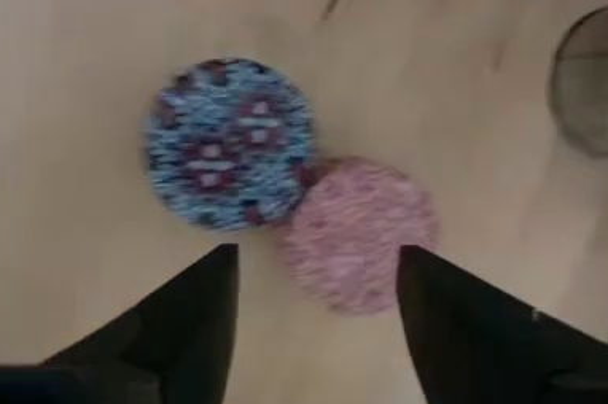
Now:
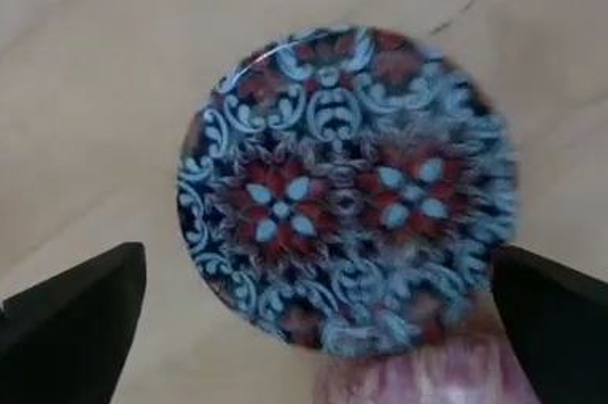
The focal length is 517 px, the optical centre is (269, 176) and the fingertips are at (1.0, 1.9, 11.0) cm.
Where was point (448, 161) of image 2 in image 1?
[266, 100]
